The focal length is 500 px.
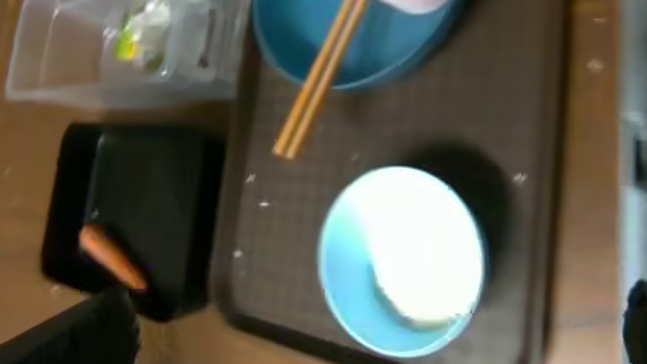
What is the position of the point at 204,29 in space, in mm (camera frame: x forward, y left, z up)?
(446, 105, 136)

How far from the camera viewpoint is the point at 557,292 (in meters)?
0.30

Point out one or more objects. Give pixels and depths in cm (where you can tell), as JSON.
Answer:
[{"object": "white bowl", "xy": [405, 255], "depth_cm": 35.6}, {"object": "plate", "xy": [397, 46]}]

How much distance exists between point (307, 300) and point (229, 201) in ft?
0.40

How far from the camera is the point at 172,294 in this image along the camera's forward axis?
1.748ft

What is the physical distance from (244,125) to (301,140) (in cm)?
14.3

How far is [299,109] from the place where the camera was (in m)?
0.36

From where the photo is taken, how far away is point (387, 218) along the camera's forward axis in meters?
0.36

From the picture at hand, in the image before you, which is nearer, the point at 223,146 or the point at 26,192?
the point at 223,146

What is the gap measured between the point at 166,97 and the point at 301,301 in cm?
25.6

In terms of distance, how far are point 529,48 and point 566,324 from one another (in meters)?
0.18

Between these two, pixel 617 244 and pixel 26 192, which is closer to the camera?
pixel 617 244

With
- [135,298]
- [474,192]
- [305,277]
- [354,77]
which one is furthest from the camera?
[135,298]

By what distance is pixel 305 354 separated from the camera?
0.41 metres

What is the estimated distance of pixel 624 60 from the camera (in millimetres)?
204

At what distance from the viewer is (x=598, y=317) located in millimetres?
288

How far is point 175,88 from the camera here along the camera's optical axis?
0.47 m

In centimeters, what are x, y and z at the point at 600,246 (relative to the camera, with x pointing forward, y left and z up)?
(29.0, -16.8, -3.9)
